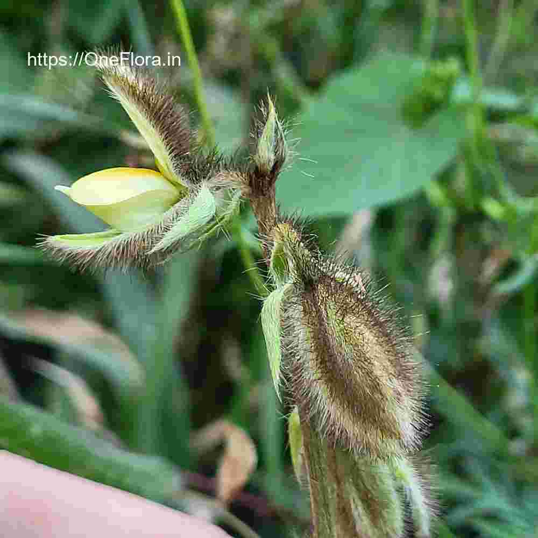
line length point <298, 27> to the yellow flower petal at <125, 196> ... 6 in
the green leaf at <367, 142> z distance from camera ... 8 in
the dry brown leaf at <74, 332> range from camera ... 8 in
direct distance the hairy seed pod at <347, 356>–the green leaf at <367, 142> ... 4 in
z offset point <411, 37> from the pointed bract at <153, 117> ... 6 in
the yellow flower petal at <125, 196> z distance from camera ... 4 in
